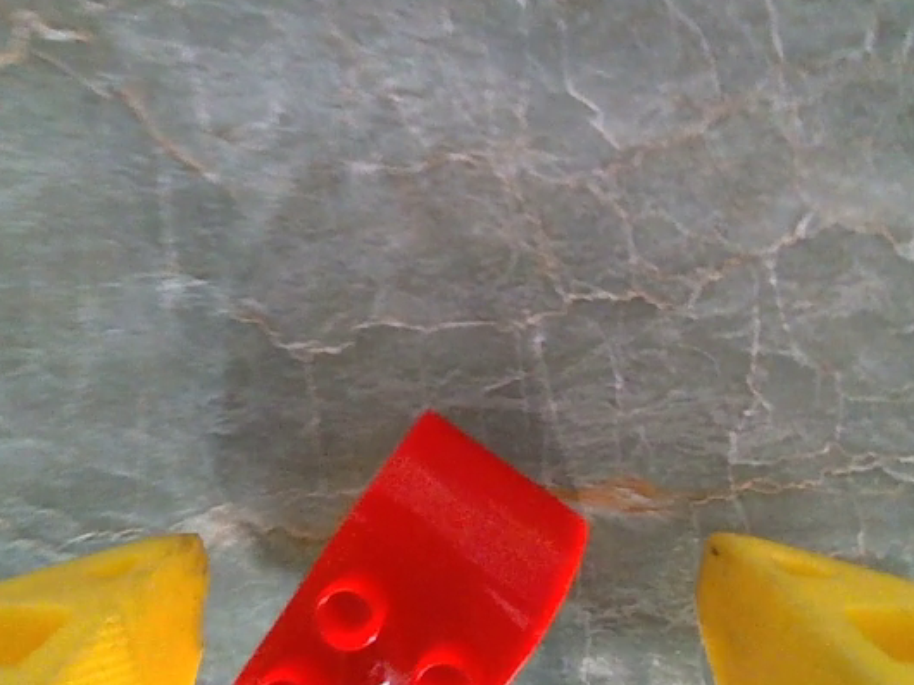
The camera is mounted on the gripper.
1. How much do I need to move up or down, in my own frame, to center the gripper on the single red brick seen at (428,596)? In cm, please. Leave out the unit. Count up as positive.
-0.1
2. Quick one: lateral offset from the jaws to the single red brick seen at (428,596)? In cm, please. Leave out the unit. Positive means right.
-0.4
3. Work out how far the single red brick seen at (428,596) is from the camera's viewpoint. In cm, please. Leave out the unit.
9.0
